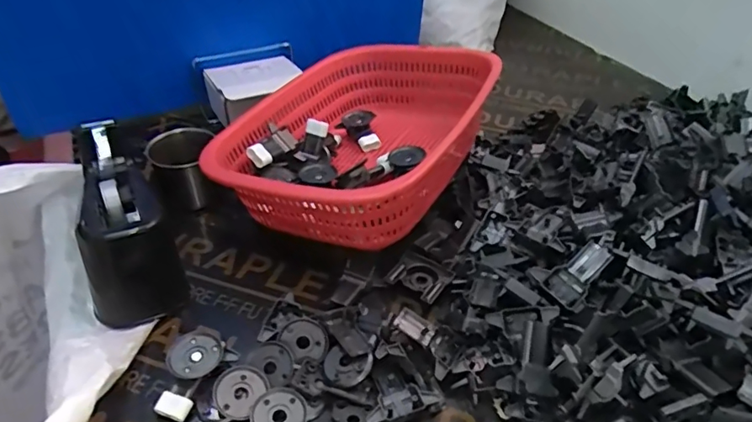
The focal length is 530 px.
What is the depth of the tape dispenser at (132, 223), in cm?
52.5
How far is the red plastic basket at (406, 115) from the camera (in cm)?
62.1
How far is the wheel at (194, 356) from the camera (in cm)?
43.5
